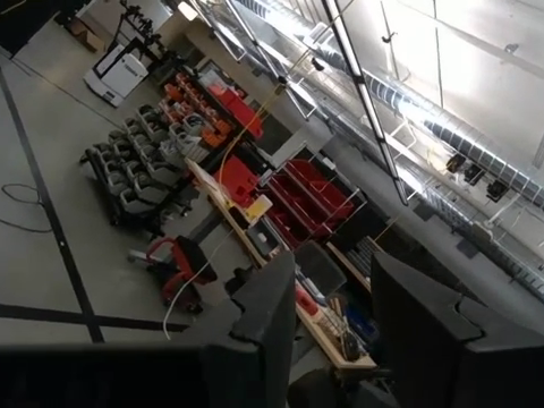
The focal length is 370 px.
[request] Need depth of the spot at pixel column 411, row 152 from the camera. Roughly is fine. Reply in plain English.
[reply] The depth of the spot at pixel column 411, row 152 is 4.4 meters.
[request] Need depth of the spot at pixel column 64, row 224 from the camera. Roughly is fine. Reply in plain English.
[reply] The depth of the spot at pixel column 64, row 224 is 2.4 meters.
[request] Need depth of the spot at pixel column 526, row 315 from the camera. Roughly is fine. Reply in plain English.
[reply] The depth of the spot at pixel column 526, row 315 is 3.7 meters.
[request] Need depth of the spot at pixel column 243, row 70 from the camera. Roughly is fine. Reply in plain English.
[reply] The depth of the spot at pixel column 243, row 70 is 5.2 meters.
[request] Need depth of the spot at pixel column 223, row 141 from the camera. Roughly is fine. Reply in plain English.
[reply] The depth of the spot at pixel column 223, row 141 is 2.8 meters.
[request] Need depth of the spot at pixel column 280, row 190 from the camera. Roughly is fine. Reply in plain English.
[reply] The depth of the spot at pixel column 280, row 190 is 5.1 meters.
[request] What is the depth value of the spot at pixel column 518, row 280? Roughly is fine. Reply in plain English.
[reply] The camera is separated from the spot at pixel column 518, row 280 by 3.8 meters.
[request] Give the 3D distance separating the spot at pixel column 223, row 141 and the spot at pixel column 411, row 152. Roughly is fine. Reply in plain English.
[reply] The spot at pixel column 223, row 141 and the spot at pixel column 411, row 152 are 2.6 meters apart.
